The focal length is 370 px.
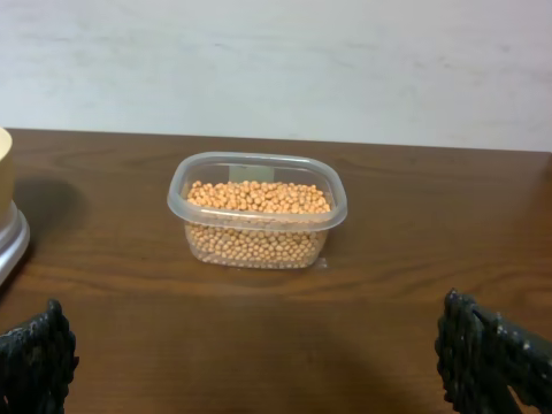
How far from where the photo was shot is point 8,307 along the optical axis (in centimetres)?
28.4

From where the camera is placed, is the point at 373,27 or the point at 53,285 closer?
the point at 53,285

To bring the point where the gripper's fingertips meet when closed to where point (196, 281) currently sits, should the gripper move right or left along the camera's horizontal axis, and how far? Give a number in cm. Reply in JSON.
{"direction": "left", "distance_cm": 6.5}

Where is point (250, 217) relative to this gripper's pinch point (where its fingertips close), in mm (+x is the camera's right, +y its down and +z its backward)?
(-14, -26, -204)

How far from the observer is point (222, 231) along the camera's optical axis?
0.310m

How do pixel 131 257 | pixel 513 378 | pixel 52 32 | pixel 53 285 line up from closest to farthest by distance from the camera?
pixel 513 378 < pixel 53 285 < pixel 131 257 < pixel 52 32

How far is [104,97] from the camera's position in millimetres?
551

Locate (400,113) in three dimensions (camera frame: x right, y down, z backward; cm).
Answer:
(19.8, -15.0, -61.1)

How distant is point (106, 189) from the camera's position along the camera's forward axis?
17.51 inches

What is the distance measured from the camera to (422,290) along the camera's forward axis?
35.1 cm

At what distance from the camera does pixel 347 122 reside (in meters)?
0.611

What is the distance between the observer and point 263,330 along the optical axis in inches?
11.62

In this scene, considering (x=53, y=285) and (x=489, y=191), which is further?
(x=489, y=191)

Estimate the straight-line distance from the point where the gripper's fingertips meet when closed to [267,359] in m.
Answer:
0.195

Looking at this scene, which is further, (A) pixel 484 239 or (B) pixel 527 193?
(B) pixel 527 193

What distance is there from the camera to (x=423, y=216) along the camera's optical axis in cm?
45.9

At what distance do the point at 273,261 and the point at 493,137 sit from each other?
1.668 feet

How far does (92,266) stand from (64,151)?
10.37 inches

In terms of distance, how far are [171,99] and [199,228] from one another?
32.6 centimetres

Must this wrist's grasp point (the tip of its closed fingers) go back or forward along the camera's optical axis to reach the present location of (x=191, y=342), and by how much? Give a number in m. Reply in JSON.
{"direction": "forward", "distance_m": 0.184}

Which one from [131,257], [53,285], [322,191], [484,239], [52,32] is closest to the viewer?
[53,285]

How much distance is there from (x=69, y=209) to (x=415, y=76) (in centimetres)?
51.8

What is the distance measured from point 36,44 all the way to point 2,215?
0.327m

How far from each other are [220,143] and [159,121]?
0.341 feet

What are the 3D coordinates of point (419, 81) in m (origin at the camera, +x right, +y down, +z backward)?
(0.218, -0.193, -0.585)

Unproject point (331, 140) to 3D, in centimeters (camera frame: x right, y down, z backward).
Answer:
(9.1, -11.0, -62.7)

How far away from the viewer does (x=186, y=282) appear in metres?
0.329
